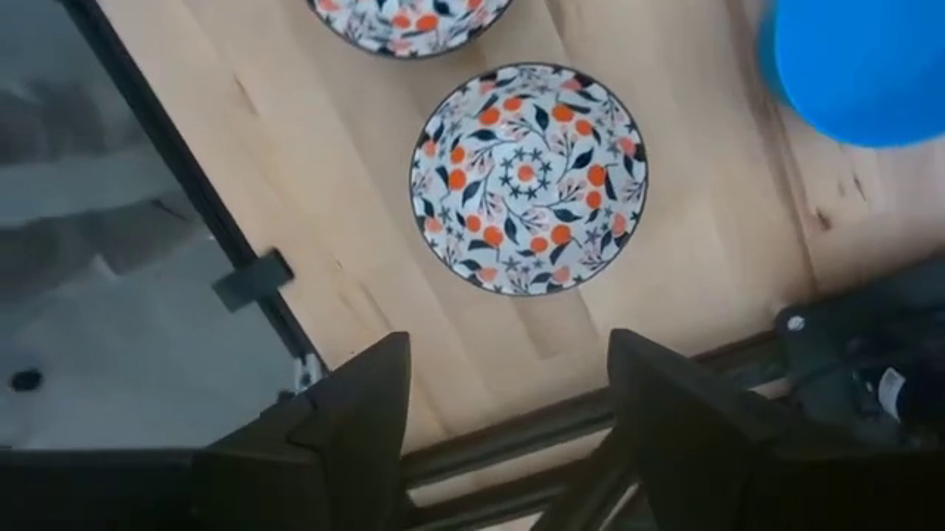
The distance from the fingertips to the blue bowl near (851, 52) is 27.5 cm.
The left/right displacement of the patterned bowl near (529, 168) relative to the tool tip is 2.6 cm right.
In the tool frame, the up-or-down offset from the tool line to the patterned bowl near (529, 168) is 1.1 cm up.
Ignoring sideways offset, the patterned bowl near (529, 168) is ahead of the fingertips along the gripper's pointing direction by 19.3 cm.
